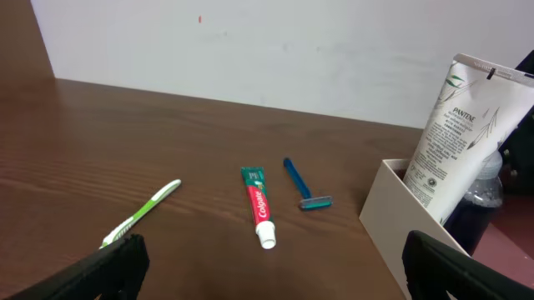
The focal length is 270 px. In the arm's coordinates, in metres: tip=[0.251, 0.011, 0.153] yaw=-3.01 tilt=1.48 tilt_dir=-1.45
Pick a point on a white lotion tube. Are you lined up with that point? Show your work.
White lotion tube: pixel (485, 102)
Spot straight below the gripper: below the picture
Gap right in the picture ≈ 0.166 m
Gap up in the picture ≈ 0.134 m
Picture right, in the arm's axes = (cos(yaw), sin(yaw)) = (cos(-3.01), sin(-3.01)) = (-0.991, -0.131)
Picture up, in the arm's axes = (-sin(yaw), cos(yaw)) = (0.131, -0.991)
Move = gap right × picture right + gap up × picture up = 0.166 × (-0.991, -0.131) + 0.134 × (0.131, -0.991) = (-0.147, -0.155) m
New position = tip + move = (0.251, 0.011) + (-0.147, -0.155) = (0.104, -0.144) m
Distance to move = √((-0.147)² + (-0.155)²) = 0.214 m
Lined up (within 0.02 m)? 0.214 ≥ 0.02, so no
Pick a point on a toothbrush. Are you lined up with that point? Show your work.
Toothbrush: pixel (121, 229)
Spot straight below the gripper: below the picture
Gap right in the picture ≈ -0.139 m
Gap up in the picture ≈ 0.137 m
Picture right, in the arm's axes = (cos(yaw), sin(yaw)) = (cos(-3.01), sin(-3.01)) = (-0.991, -0.131)
Picture up, in the arm's axes = (-sin(yaw), cos(yaw)) = (0.131, -0.991)
Move = gap right × picture right + gap up × picture up = -0.139 × (-0.991, -0.131) + 0.137 × (0.131, -0.991) = (0.156, -0.118) m
New position = tip + move = (0.251, 0.011) + (0.156, -0.118) = (0.407, -0.107) m
Distance to move = √(0.156² + (-0.118)²) = 0.196 m
Lined up (within 0.02 m)? 0.196 ≥ 0.02, so no
